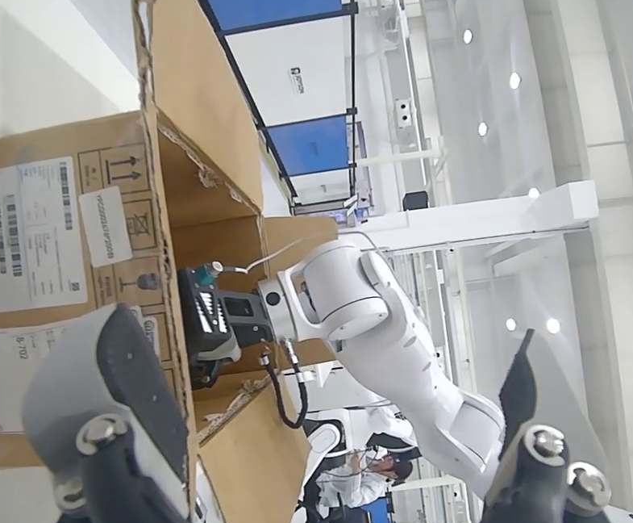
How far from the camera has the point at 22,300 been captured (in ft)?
0.859

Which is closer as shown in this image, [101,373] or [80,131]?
[101,373]

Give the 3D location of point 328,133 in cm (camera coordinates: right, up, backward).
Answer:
(14.1, 142.1, -452.3)

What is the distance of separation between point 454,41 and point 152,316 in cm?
739.0

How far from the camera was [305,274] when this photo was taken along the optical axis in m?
0.432

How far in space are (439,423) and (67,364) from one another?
1.504ft

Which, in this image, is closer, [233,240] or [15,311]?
[15,311]

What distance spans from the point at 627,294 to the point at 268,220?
525.2 cm

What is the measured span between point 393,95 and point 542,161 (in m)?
2.412

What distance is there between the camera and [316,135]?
14.870 ft

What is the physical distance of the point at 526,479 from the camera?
66mm

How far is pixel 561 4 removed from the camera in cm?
450.5

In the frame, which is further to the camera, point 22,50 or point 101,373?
point 22,50

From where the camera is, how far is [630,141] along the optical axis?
4.340 meters

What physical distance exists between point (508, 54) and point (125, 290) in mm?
6513

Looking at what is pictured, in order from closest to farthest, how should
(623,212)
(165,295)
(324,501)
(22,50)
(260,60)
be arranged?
1. (165,295)
2. (22,50)
3. (324,501)
4. (260,60)
5. (623,212)

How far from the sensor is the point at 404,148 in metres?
6.306

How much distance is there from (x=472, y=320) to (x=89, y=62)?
22.394ft

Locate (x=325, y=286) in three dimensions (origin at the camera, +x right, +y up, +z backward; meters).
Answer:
(0.010, -0.027, -0.416)

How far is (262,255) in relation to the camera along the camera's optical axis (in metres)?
0.546

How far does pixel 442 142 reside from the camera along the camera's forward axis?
6335mm

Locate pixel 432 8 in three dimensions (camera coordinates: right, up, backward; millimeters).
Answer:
(1808, 3947, -6355)

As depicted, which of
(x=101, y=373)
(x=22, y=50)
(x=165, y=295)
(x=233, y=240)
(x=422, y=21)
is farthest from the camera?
(x=422, y=21)
